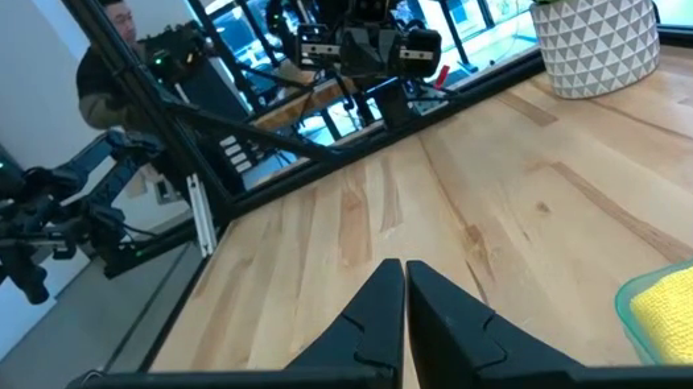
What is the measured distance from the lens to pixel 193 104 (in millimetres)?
755

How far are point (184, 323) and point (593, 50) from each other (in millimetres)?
595

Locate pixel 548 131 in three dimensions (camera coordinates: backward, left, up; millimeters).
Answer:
(-510, -246, 77)

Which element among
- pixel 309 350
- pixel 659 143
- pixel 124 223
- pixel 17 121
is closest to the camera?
pixel 309 350

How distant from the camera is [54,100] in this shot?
377.8 centimetres

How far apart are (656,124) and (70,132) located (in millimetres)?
4414

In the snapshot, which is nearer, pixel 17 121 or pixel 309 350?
pixel 309 350

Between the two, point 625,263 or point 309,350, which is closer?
point 309,350

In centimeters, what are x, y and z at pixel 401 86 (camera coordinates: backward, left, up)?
(-71.8, -9.3, 18.0)

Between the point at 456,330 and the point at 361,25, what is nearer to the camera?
the point at 456,330

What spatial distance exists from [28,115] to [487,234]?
4496mm

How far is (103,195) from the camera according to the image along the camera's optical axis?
0.758m

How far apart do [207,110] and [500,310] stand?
1.996 ft

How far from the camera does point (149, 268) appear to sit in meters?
0.858

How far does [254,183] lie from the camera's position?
33.21 inches

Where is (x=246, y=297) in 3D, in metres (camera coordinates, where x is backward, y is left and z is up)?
(-0.519, 0.119, -0.123)

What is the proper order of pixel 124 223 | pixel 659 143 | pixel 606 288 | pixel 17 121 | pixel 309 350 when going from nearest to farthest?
pixel 309 350 → pixel 606 288 → pixel 659 143 → pixel 124 223 → pixel 17 121

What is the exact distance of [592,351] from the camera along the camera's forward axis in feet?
0.802

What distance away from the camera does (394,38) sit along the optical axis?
553mm

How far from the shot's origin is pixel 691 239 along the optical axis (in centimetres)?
27.4

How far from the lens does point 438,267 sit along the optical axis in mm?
387

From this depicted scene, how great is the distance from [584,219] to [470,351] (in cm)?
33.6

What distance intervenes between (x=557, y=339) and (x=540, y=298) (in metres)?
0.040
